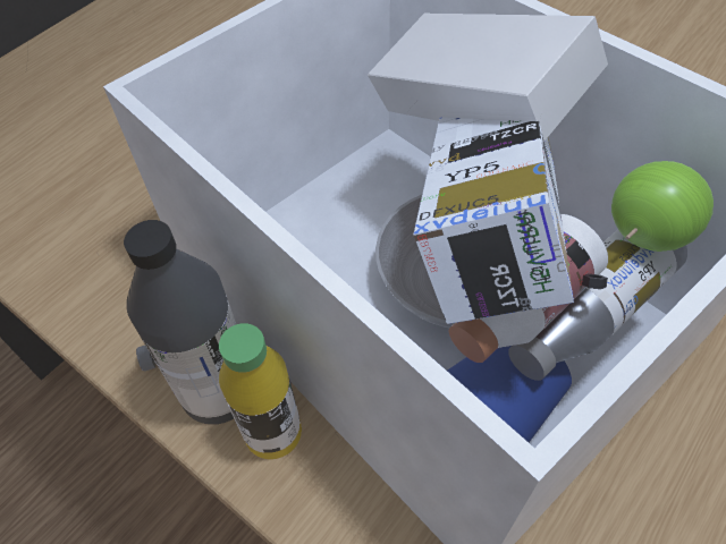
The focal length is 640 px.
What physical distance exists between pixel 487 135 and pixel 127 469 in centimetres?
97.8

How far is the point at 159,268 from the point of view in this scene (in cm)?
39.8

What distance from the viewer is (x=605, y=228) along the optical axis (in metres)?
0.587

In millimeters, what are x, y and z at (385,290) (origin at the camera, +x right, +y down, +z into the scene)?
(21, 18, 616)

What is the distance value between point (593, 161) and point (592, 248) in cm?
14.9

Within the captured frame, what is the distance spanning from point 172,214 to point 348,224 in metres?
0.195

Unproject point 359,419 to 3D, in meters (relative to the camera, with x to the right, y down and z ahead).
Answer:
(-0.003, 0.107, 0.463)

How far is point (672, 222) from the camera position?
43.6 centimetres

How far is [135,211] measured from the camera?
0.690 m

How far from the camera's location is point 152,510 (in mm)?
1095

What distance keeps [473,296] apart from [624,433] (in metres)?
0.244

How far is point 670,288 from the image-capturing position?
571mm

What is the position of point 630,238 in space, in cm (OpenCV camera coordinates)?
(18.7, -2.4, 46.5)

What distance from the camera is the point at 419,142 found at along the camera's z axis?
2.368 feet

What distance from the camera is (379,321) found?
342 mm

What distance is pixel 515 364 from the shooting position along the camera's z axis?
0.467 m

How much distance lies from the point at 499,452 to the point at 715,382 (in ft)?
1.119

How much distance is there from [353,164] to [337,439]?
1.046 feet
